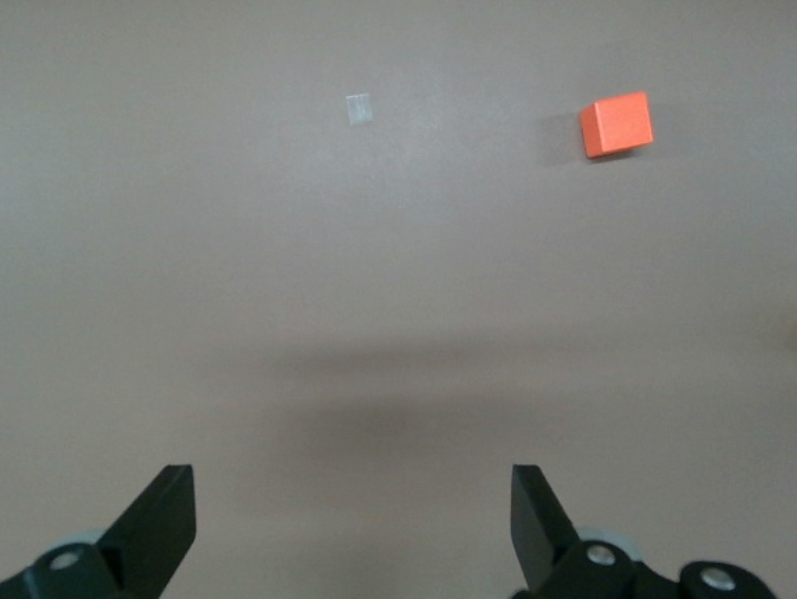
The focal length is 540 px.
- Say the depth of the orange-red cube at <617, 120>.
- 20.2 in
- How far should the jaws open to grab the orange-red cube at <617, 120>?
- 2.4 in
